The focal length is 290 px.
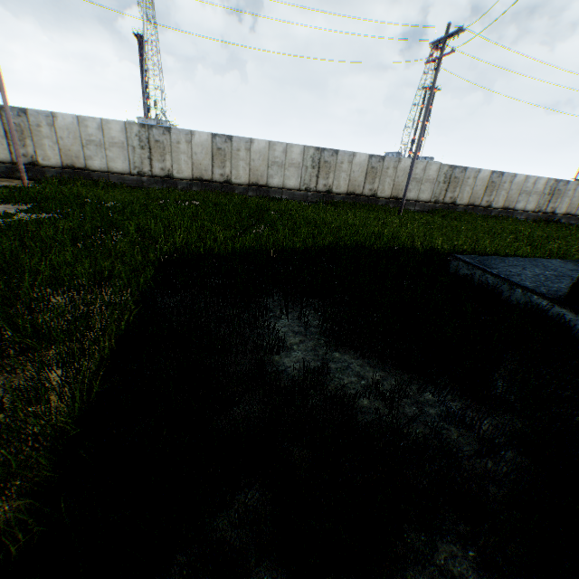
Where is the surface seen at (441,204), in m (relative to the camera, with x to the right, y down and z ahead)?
(12.56, -7.04, 23.84)

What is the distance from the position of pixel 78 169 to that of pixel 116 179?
206cm

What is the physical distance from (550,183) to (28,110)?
38342 millimetres

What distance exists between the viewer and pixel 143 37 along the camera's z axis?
68.1m

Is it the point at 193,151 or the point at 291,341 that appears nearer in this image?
the point at 291,341

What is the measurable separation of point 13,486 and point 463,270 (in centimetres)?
974

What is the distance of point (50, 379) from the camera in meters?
3.58

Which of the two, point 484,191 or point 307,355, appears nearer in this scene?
point 307,355

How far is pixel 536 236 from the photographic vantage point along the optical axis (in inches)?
659

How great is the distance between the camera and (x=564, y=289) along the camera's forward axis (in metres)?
6.94

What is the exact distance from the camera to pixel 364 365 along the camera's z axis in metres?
4.50

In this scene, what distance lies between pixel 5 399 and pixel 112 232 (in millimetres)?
6684

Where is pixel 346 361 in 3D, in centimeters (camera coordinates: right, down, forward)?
(90, 113, 456)

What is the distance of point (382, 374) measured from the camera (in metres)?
4.35

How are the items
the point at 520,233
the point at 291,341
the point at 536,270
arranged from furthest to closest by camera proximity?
1. the point at 520,233
2. the point at 536,270
3. the point at 291,341

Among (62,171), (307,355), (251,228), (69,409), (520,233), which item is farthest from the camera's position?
(62,171)

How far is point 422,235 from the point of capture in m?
12.5

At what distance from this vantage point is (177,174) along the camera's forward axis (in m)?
18.7

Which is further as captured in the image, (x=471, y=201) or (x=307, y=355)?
(x=471, y=201)

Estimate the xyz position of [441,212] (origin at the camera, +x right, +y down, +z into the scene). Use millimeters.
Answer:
(11807, -5991, 22422)

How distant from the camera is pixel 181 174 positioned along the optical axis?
18.8 meters

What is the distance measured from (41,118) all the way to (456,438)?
23.2 metres

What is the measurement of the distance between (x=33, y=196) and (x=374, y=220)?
49.6ft
